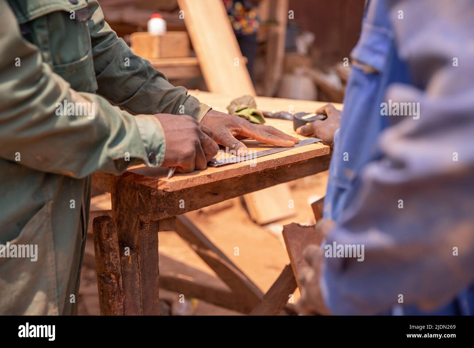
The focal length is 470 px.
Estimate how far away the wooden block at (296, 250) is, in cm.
197.6
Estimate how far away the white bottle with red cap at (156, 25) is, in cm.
420.7
